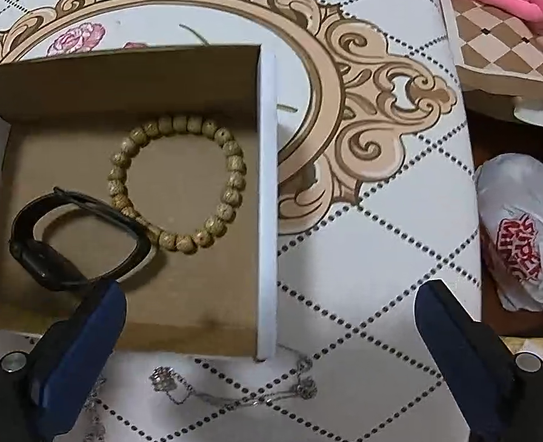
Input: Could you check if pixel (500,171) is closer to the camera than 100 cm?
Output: yep
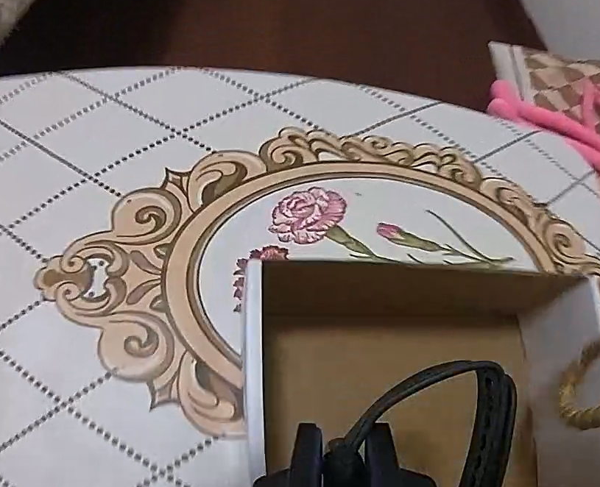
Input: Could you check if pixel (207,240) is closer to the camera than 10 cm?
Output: nope
